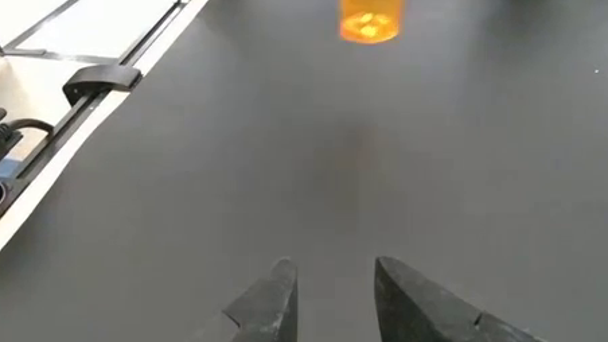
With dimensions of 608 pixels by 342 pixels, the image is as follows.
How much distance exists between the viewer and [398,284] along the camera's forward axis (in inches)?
3.38

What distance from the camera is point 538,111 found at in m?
0.316

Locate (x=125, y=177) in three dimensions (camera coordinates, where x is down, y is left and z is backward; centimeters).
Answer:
(0.4, 11.4, -27.6)

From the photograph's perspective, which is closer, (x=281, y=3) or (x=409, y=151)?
(x=409, y=151)

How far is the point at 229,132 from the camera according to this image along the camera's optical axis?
30.5 cm

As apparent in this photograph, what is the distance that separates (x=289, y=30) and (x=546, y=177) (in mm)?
251

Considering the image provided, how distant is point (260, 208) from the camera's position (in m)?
0.255

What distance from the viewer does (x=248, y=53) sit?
0.381 meters

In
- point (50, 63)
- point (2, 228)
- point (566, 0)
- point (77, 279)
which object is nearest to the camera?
point (77, 279)

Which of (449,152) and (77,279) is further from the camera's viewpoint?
(449,152)

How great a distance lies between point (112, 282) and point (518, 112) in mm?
287

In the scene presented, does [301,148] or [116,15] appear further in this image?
[116,15]

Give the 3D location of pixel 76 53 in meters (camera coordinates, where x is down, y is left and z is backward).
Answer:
(-0.543, 1.058, -2.025)

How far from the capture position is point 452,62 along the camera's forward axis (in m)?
0.365

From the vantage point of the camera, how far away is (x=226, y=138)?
302 millimetres

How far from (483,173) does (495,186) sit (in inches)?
0.47

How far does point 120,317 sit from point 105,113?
0.175 metres

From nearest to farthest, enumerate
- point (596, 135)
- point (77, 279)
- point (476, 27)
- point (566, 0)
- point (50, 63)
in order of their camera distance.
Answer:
point (77, 279) < point (596, 135) < point (476, 27) < point (566, 0) < point (50, 63)

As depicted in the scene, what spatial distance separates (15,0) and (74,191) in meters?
2.715

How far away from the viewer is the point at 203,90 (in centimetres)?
34.3

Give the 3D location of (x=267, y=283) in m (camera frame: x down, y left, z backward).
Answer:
(0.022, 0.007, -0.086)

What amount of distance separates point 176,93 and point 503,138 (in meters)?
0.239

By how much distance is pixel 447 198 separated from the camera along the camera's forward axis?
25.8 cm
